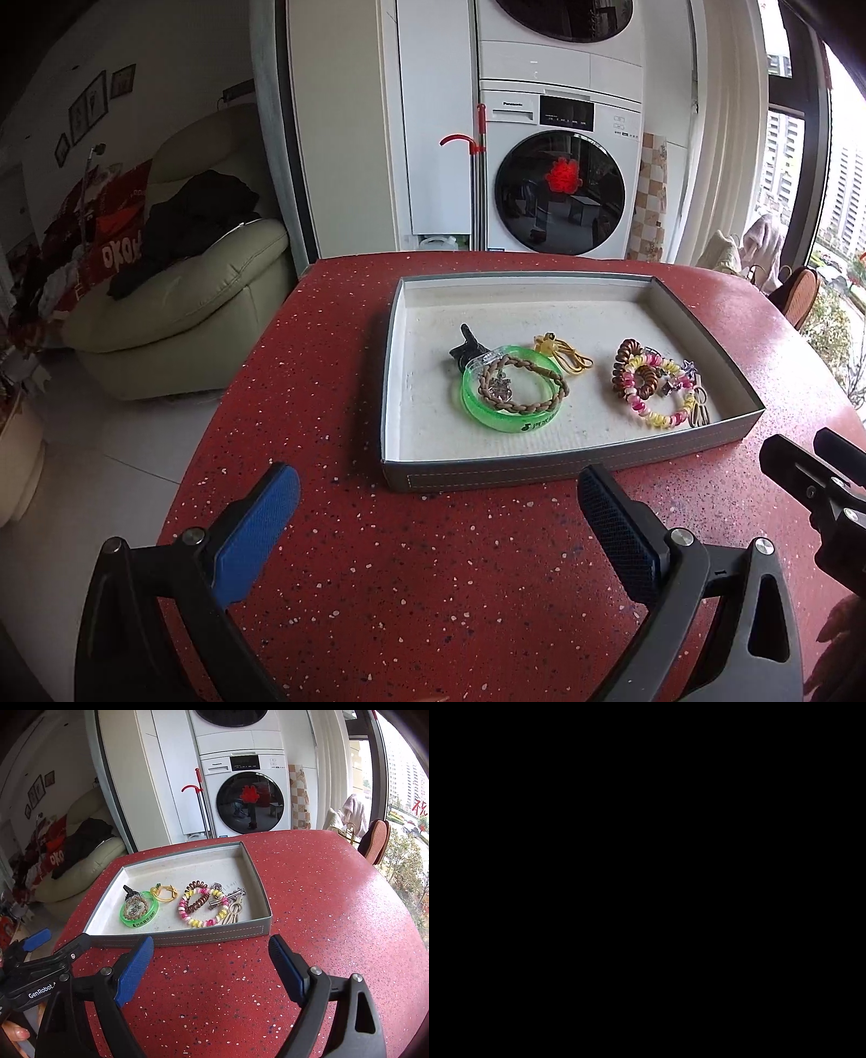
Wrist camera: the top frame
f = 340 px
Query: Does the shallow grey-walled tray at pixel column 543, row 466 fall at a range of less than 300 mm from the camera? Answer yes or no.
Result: Yes.
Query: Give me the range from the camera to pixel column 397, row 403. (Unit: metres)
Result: 0.241 m.
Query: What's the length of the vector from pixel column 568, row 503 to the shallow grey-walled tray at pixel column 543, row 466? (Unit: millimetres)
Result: 33 mm.
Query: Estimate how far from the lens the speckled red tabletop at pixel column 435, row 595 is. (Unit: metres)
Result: 0.140 m.
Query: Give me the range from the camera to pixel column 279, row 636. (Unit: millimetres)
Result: 117 mm.
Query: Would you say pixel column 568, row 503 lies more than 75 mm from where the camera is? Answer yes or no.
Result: Yes.
